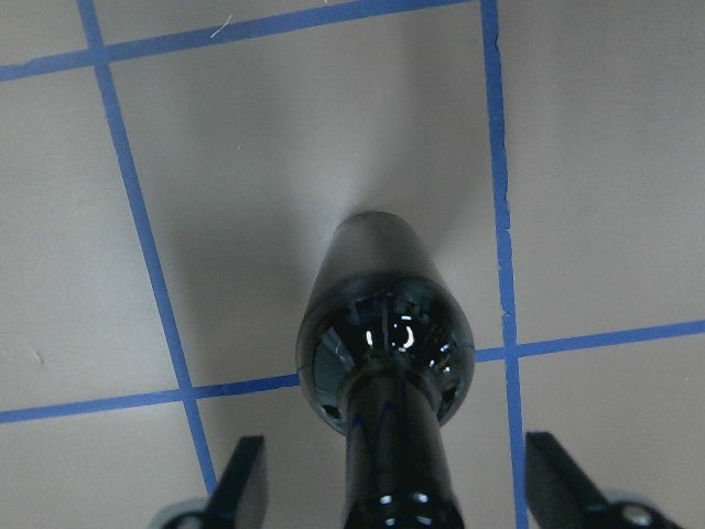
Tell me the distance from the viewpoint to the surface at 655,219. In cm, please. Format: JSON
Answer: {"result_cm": 34.1}
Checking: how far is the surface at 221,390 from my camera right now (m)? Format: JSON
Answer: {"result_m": 0.382}
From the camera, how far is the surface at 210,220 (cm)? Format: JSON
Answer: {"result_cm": 34.6}
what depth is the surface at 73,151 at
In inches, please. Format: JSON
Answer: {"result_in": 13.1}
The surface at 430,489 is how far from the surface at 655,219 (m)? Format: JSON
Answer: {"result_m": 0.299}
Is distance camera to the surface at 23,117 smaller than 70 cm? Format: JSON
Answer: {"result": true}
